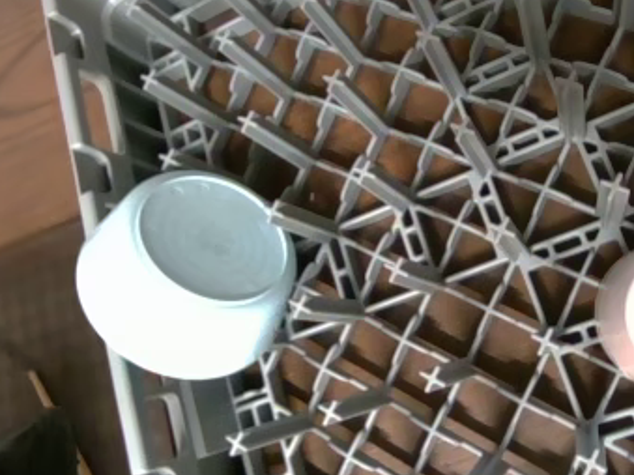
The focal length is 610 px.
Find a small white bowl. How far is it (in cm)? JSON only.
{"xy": [184, 272], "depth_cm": 29.4}
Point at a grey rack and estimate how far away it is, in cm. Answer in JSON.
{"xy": [517, 88], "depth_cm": 37.1}
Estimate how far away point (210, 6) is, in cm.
44.7
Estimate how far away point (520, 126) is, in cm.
36.6
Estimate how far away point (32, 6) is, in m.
0.523
